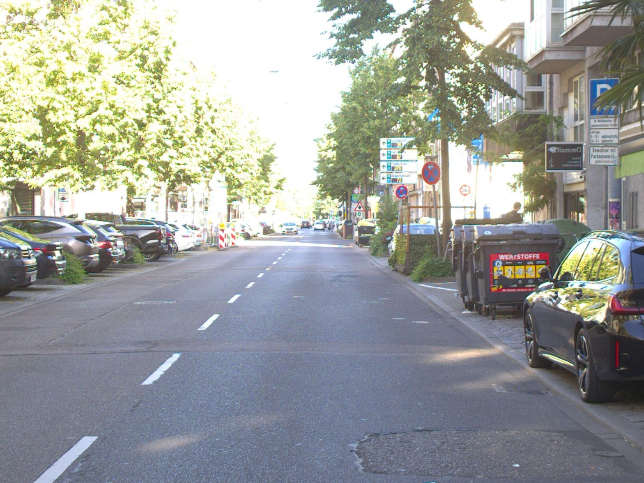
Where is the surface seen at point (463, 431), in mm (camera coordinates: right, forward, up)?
(1068, 10607, -1420)

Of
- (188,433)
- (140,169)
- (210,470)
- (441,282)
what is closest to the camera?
(210,470)

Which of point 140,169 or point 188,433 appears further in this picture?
point 140,169

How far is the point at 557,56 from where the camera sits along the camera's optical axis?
3777 cm

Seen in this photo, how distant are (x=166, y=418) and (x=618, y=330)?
3.62m

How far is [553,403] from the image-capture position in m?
12.4

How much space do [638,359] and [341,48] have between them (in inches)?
949

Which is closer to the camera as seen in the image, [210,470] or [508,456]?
[210,470]

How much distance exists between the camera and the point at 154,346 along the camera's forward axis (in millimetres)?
17246

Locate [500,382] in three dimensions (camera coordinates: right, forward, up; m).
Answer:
(1.77, 13.94, -1.39)

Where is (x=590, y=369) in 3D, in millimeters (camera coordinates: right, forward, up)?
(2306, 12094, -1097)

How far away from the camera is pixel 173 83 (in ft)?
154

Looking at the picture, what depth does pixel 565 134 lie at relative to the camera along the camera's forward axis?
41992 millimetres

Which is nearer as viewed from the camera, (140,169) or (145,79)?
(145,79)

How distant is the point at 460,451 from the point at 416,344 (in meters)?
8.22

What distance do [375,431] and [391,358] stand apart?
550cm

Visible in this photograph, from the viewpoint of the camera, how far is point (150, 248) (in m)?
47.2

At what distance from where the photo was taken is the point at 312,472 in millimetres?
8711

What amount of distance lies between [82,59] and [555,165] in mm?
16976

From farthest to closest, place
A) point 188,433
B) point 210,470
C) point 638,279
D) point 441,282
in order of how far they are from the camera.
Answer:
point 441,282 > point 638,279 > point 188,433 > point 210,470

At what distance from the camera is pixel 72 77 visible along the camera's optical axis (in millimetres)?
45421

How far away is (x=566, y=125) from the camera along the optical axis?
42.1 meters

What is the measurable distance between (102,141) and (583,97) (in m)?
17.6
